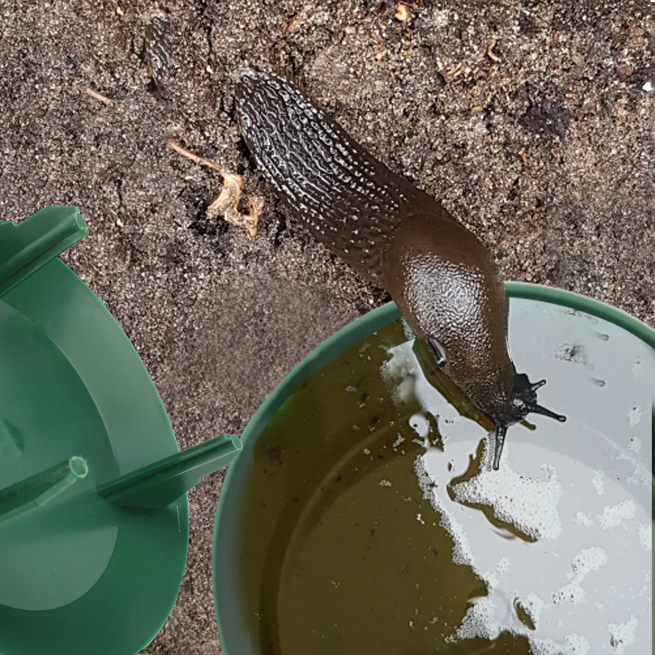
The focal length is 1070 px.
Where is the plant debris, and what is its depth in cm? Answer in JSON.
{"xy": [228, 196], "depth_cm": 24.0}
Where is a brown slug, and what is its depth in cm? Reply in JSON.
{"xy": [390, 243], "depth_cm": 22.4}
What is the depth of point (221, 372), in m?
0.244
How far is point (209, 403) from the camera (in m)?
0.244
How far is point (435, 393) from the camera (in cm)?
22.3
